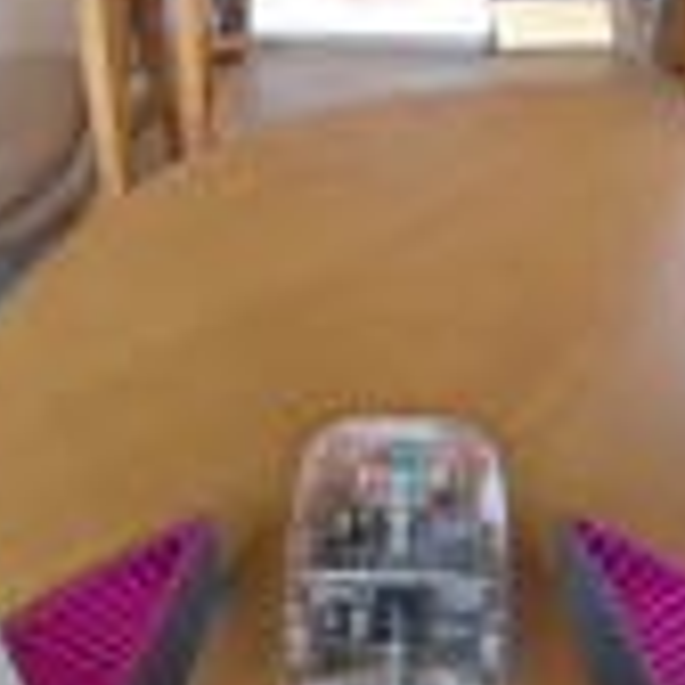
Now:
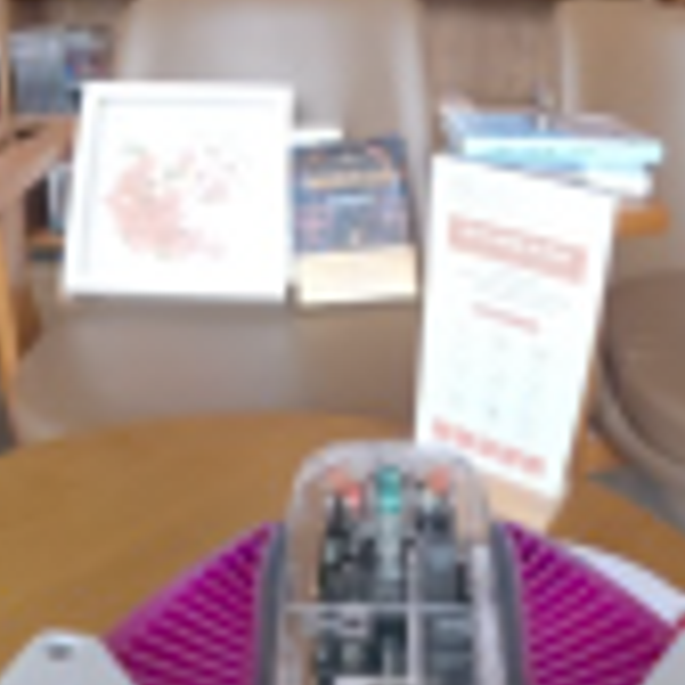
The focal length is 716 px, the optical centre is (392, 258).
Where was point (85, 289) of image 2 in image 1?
[273, 30]
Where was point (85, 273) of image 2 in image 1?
[272, 15]
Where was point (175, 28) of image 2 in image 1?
out of view
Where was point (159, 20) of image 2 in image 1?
out of view
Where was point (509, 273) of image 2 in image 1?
out of view
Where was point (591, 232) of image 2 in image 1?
out of view
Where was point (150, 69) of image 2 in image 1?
out of view
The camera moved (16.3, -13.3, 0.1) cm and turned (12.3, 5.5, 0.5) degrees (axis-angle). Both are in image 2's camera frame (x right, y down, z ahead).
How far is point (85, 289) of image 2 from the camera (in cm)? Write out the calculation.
Same point in image 1: (273, 30)
Lens distortion: too large to triangulate
Estimated depth ≈ 86.5 cm
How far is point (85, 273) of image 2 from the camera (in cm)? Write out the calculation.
Same point in image 1: (272, 15)
Lens distortion: too large to triangulate
Estimated depth ≈ 86.9 cm
